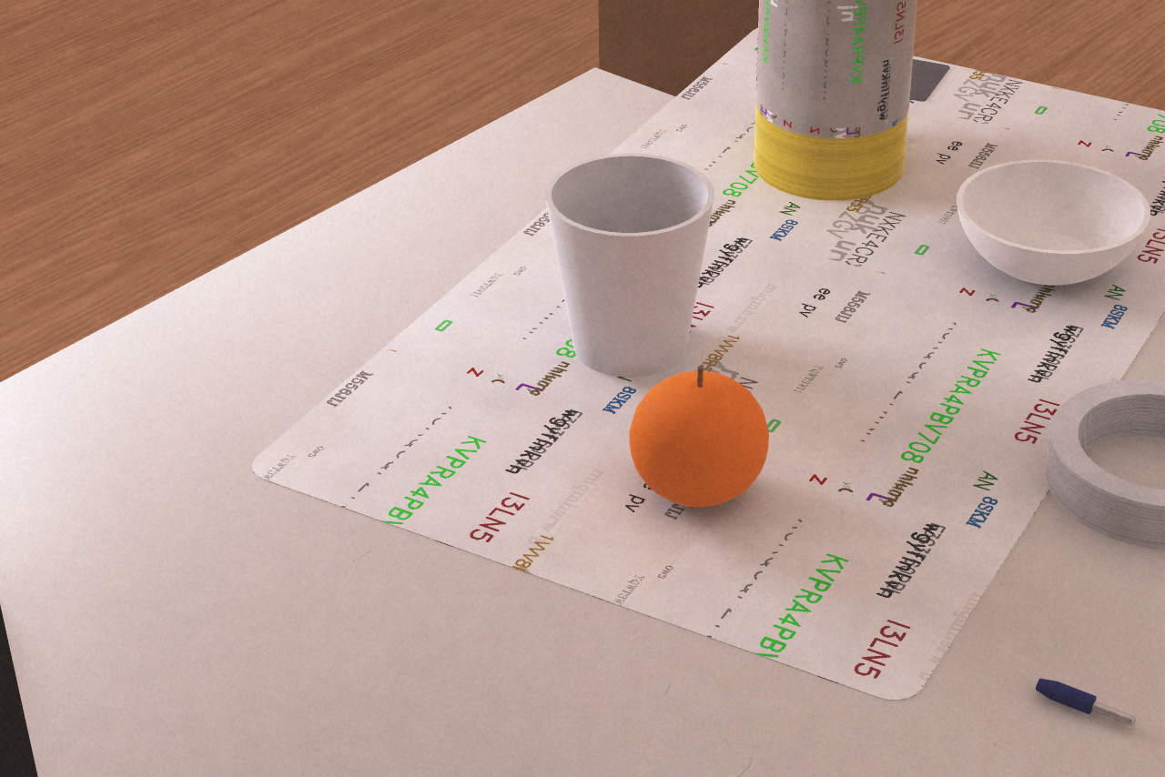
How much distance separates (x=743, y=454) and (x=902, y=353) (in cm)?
16.9

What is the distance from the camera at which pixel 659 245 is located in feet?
3.372

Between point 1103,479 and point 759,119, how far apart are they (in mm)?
359

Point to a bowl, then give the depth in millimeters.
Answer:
(1051, 219), 1188 millimeters

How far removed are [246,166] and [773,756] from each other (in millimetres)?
1791

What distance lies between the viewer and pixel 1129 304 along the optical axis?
113.1 cm

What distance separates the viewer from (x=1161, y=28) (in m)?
2.808

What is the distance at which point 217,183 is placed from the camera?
2.502 m

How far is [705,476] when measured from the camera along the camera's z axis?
959mm

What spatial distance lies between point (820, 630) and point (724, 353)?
0.218m

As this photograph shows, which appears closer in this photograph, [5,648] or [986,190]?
[5,648]

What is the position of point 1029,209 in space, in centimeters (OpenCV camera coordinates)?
(24.8, -9.9, 119.0)

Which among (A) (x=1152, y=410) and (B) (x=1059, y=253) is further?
(B) (x=1059, y=253)

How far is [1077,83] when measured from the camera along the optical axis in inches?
105.56

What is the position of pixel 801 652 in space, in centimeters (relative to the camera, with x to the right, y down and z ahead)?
(9.3, 11.2, 90.8)

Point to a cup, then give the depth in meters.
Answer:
(630,272), 1.036 meters

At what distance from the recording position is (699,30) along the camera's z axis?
255.2 centimetres

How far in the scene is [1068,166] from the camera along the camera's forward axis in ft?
3.885

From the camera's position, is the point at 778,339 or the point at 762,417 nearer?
the point at 762,417
